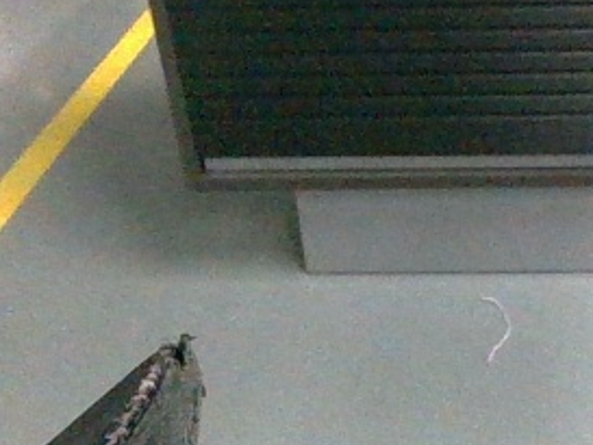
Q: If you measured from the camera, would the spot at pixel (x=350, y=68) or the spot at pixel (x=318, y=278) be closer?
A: spot at pixel (x=350, y=68)
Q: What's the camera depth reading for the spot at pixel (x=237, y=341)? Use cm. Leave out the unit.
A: 95.0
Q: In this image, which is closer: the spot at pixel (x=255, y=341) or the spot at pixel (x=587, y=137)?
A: spot at pixel (x=587, y=137)
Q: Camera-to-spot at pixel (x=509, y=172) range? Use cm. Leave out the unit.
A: 84.5
